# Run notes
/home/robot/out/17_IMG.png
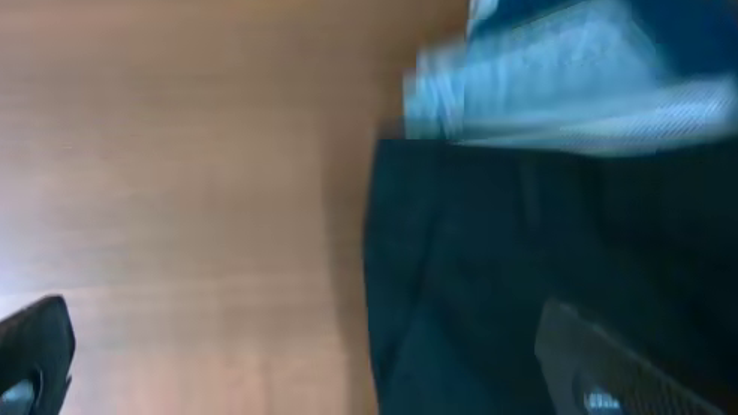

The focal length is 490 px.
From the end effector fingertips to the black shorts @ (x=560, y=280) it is 23.8 centimetres.
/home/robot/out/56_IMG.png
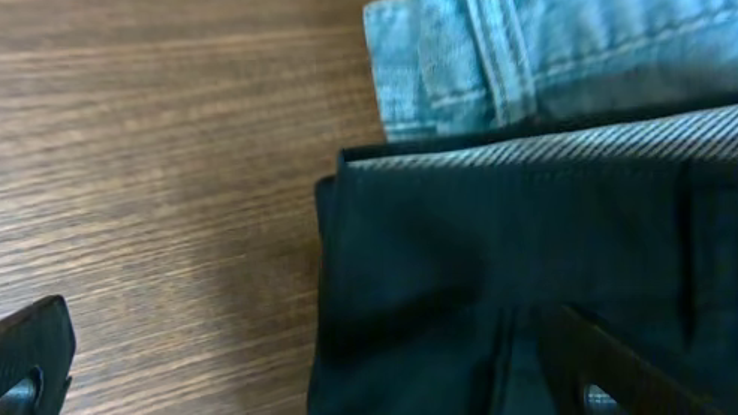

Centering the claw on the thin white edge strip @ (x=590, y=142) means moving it 6.9 centimetres right and 2.1 centimetres up.
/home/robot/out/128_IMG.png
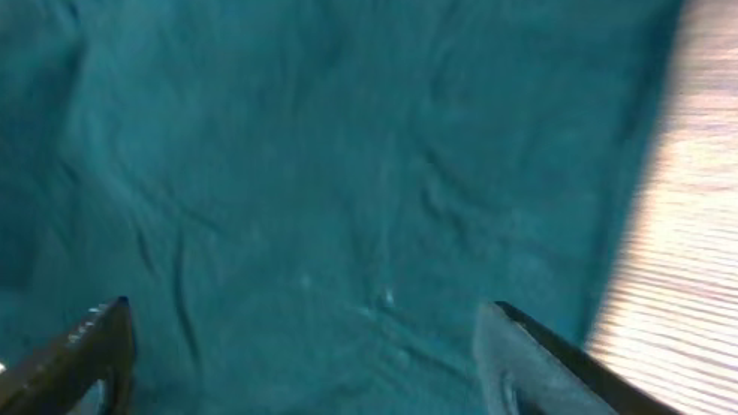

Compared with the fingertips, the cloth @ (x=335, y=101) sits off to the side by 0.8 centimetres right.
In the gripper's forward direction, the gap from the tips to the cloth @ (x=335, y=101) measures 13.1 centimetres.
